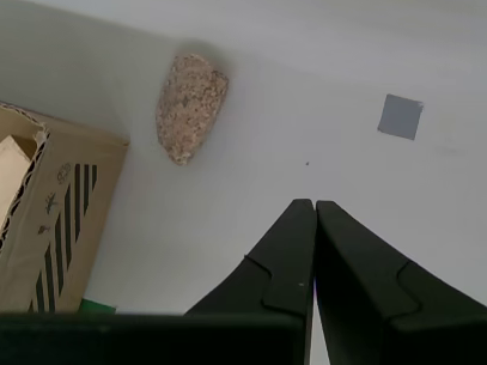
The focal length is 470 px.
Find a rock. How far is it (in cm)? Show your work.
Position in the image: (194, 91)
Endpoints: (169, 153), (206, 61)
Apparent span = √((206 − 169)² + (153 − 61)²) = 99 px
Physical span ≈ 6.4 cm
Depth = focal length × physical span / apparent span = 470 × 6.4 / 99 = 30.4 cm
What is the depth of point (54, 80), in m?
0.324
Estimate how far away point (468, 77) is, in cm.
30.8
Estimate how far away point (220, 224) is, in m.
0.309
